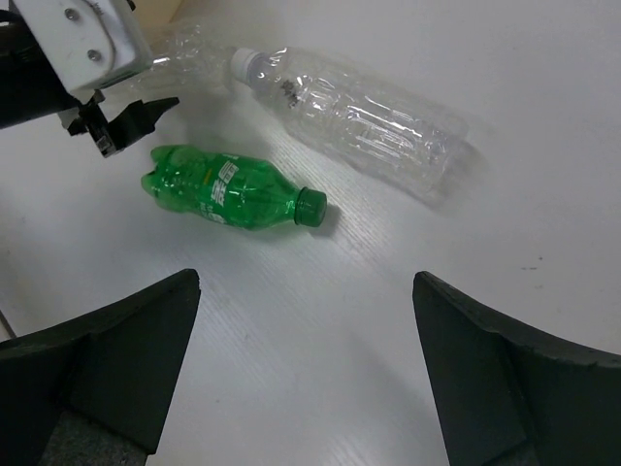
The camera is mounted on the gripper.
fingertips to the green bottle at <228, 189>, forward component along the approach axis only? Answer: 13.6 centimeters.
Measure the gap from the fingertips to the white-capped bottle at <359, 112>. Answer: 23.0 centimeters.
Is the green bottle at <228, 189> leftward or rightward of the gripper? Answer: Left.
